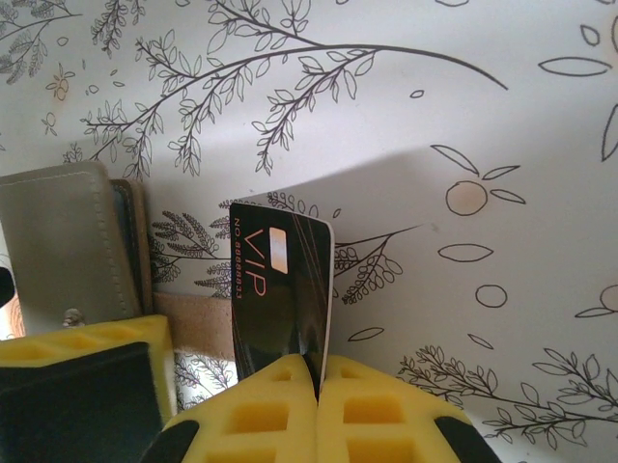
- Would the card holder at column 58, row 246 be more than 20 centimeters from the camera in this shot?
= no
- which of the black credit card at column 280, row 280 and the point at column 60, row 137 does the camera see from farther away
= point at column 60, row 137
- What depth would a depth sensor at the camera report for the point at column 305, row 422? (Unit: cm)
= 6.3
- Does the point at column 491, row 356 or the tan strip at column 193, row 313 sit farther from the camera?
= tan strip at column 193, row 313
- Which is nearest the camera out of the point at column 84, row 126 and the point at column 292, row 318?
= point at column 292, row 318
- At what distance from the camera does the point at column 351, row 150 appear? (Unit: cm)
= 9.4
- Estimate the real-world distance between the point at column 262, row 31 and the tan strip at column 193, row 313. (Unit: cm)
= 9.1
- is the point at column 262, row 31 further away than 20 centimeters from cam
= no
